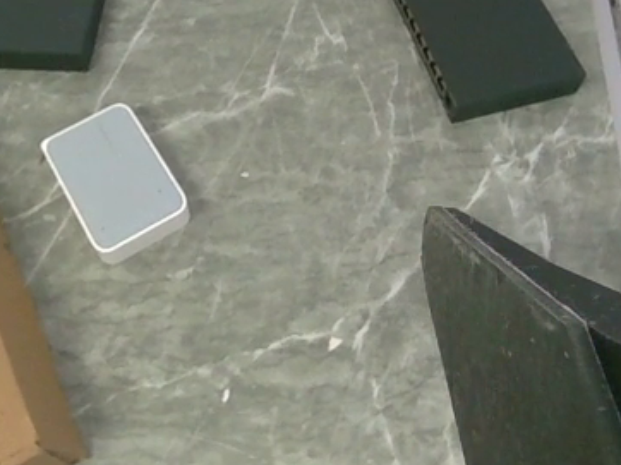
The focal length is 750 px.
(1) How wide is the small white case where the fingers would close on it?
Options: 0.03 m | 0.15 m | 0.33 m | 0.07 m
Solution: 0.07 m
